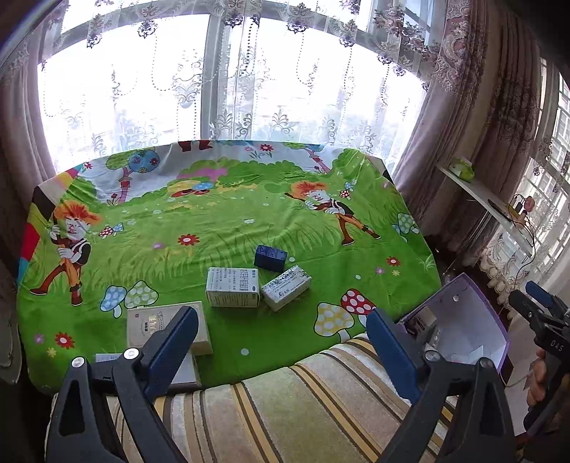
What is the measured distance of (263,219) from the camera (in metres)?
0.45

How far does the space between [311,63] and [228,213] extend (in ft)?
2.02

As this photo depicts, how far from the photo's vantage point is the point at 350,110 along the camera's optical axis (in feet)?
2.44

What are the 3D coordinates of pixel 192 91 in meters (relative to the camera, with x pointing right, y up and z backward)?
(-0.292, 0.510, -0.547)

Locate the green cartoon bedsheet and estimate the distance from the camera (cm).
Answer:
[249,221], 44.0 cm

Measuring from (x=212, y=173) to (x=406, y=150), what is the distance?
0.92 meters

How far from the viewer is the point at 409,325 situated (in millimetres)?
379

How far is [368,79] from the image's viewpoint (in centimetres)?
65.0

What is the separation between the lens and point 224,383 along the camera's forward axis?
0.716ft

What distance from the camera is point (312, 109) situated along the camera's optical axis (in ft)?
2.28

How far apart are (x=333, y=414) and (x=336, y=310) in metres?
0.18

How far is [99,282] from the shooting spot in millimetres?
273

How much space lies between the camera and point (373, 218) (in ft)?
1.67

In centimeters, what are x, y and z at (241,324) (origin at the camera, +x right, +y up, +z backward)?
(-5.4, -10.5, -28.0)

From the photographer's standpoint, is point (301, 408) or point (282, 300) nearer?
point (301, 408)

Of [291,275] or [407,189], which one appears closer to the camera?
[291,275]

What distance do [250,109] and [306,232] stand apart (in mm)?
493

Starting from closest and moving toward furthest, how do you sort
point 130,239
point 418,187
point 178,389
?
point 178,389 < point 130,239 < point 418,187

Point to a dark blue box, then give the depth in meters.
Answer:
(271, 256), 0.340 meters
